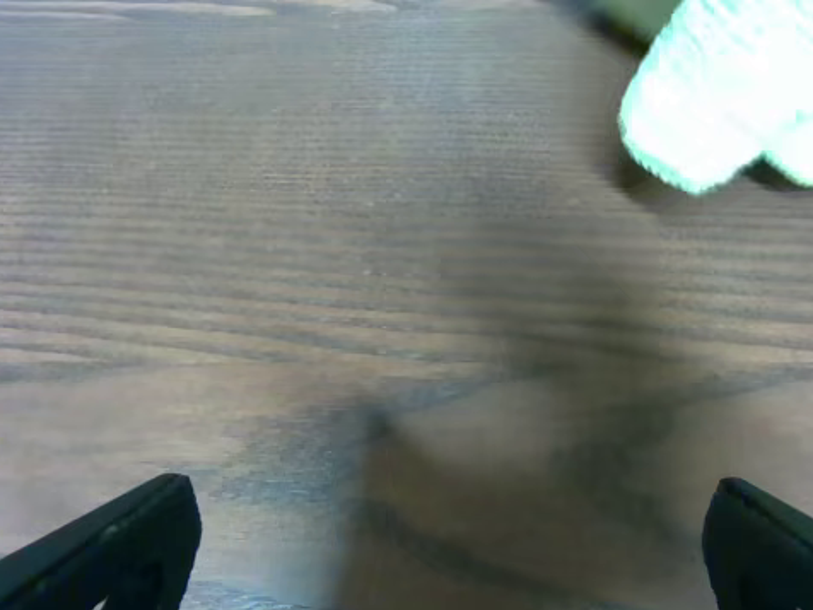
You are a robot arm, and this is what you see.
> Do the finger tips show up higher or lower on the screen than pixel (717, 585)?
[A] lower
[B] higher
B
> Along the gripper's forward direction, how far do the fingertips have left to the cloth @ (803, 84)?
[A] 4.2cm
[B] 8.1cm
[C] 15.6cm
B
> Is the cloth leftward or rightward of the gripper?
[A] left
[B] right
B
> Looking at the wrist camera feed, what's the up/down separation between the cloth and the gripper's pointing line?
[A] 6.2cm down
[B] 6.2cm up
B
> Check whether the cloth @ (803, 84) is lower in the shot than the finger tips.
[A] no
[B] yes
A
